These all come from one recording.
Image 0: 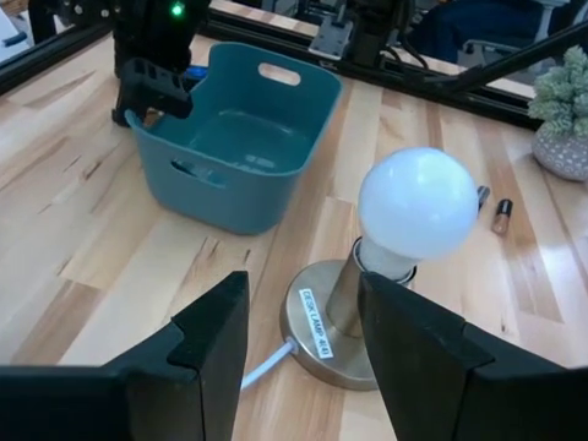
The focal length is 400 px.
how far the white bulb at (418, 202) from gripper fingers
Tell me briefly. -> 4.0 inches from the fingertips.
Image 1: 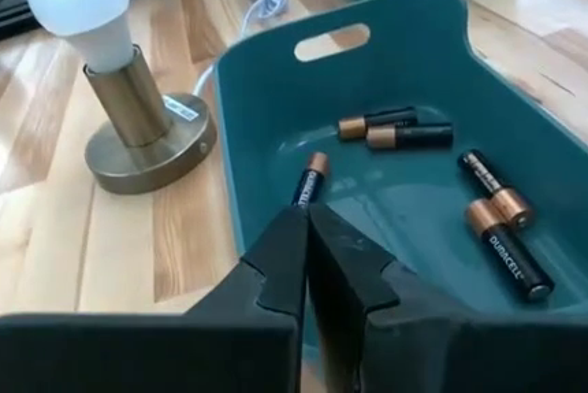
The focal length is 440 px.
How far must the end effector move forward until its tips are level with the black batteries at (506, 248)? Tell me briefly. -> Approx. 2.8 inches.
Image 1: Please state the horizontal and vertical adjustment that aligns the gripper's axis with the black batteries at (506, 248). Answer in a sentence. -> I'd say 3.9 inches to the right and 2.1 inches down.
